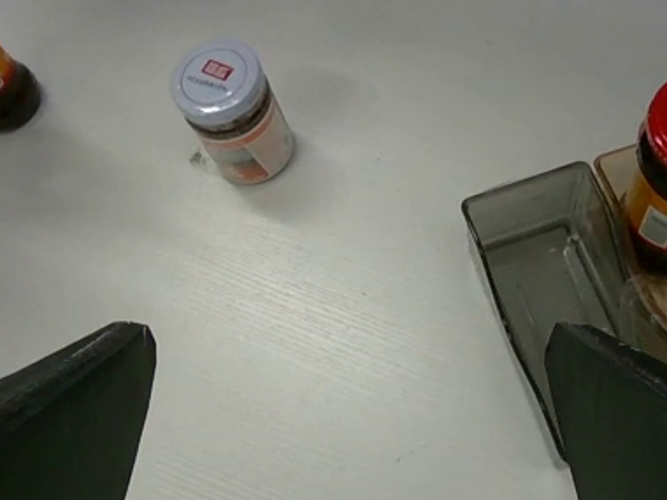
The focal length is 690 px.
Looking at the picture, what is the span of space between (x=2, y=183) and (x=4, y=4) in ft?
0.672

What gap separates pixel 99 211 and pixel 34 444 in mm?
460

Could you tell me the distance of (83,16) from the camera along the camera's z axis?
0.626 m

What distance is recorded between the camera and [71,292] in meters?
0.509

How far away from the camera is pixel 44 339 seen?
0.496m

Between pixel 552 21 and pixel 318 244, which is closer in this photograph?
pixel 318 244

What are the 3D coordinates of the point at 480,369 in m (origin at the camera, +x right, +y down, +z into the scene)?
(0.092, 0.074, 0.431)

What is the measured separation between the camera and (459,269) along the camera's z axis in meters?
0.461

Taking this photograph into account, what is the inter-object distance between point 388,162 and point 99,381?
0.401m

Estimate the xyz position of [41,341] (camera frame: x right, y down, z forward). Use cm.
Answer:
(-20.8, 6.5, 49.6)

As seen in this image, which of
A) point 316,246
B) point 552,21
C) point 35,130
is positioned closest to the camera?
point 316,246

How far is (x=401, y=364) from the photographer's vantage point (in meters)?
0.442

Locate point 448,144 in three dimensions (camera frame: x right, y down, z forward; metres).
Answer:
(0.084, -0.076, 0.500)

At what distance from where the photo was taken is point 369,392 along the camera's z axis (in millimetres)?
439

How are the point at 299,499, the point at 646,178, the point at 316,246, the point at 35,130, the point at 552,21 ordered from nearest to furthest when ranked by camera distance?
the point at 646,178, the point at 299,499, the point at 316,246, the point at 552,21, the point at 35,130

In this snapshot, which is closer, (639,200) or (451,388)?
(639,200)

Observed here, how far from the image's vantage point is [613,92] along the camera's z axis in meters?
0.492

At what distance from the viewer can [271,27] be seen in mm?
578

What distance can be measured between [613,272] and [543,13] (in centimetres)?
22.8

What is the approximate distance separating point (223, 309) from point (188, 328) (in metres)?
0.027

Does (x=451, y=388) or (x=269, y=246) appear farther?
(x=269, y=246)

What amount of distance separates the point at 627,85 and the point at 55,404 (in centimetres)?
48.6

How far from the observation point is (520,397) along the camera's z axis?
0.420 m
